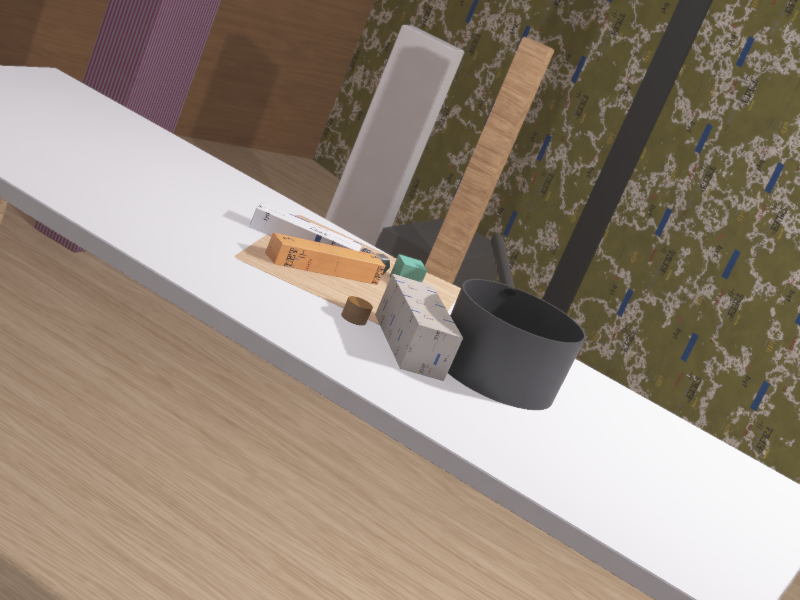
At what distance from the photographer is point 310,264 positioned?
2.30 meters

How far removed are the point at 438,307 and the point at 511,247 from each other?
139.95 inches

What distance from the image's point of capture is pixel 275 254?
2.27 metres

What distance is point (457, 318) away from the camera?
6.971 feet

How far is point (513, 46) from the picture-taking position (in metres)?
5.74

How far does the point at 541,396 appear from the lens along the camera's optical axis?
2.12 meters

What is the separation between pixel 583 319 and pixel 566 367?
3.30 meters

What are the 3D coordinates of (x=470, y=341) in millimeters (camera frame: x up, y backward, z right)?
(-60, -2096, 102)

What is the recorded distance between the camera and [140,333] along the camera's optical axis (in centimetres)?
403.9

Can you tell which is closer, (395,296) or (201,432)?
(395,296)

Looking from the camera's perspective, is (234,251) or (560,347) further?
(234,251)

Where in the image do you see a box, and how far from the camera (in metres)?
(296, 227), 2.385 metres

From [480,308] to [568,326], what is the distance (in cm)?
19.5

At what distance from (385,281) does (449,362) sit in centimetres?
36.9

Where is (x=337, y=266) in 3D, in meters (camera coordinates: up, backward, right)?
(0.054, -2.324, -0.100)

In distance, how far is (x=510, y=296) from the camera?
88.58 inches

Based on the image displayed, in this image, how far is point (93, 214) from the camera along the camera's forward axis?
215.8 centimetres
